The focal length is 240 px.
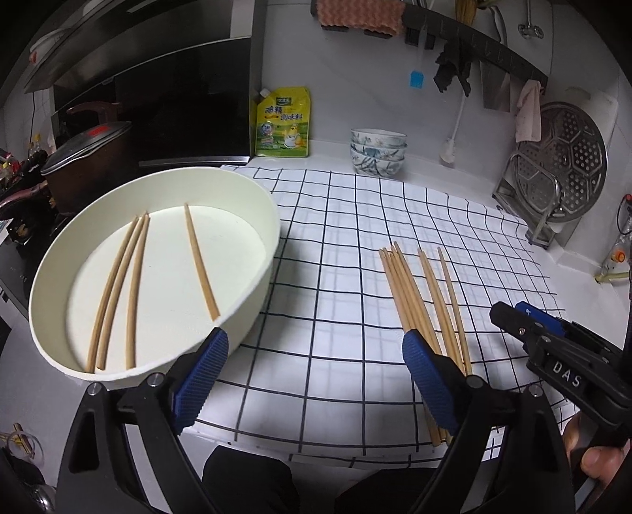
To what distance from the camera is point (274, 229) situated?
0.642 feet

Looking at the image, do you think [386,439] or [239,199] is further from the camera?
[239,199]

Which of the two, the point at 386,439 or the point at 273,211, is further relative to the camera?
the point at 273,211

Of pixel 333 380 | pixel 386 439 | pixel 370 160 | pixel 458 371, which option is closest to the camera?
pixel 458 371

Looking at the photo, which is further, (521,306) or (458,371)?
(521,306)

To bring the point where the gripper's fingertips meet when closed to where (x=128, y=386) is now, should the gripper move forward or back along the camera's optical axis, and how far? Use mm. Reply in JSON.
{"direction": "back", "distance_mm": 32}

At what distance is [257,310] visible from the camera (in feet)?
0.62

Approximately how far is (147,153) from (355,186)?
560 mm

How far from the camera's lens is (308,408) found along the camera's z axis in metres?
0.16

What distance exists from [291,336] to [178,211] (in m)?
0.24

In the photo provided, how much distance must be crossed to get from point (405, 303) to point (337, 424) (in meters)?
0.15

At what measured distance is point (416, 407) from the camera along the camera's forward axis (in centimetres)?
16.9

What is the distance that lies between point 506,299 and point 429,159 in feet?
1.35

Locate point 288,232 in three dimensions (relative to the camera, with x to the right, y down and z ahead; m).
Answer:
(-0.037, -0.044, 0.322)

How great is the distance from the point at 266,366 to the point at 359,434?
0.10 m

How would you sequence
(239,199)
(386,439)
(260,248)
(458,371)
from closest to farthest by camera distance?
(458,371), (386,439), (260,248), (239,199)

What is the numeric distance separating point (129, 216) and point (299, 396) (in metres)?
0.33

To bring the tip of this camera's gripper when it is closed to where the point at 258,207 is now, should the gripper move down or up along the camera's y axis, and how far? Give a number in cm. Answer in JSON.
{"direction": "up", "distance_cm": 9.8}

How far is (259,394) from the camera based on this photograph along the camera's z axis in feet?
0.55

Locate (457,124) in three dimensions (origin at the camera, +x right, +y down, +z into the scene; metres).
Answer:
(0.344, -0.342, 0.442)

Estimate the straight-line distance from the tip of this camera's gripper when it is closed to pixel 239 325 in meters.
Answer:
0.06

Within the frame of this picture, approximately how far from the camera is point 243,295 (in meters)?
0.14

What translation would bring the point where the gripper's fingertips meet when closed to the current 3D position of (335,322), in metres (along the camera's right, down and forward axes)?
(0.019, 0.020, 0.098)

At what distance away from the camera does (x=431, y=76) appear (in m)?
0.38

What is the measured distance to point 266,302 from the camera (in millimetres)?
238

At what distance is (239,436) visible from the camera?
138 millimetres

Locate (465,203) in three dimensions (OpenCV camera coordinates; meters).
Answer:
(0.299, -0.125, 0.408)
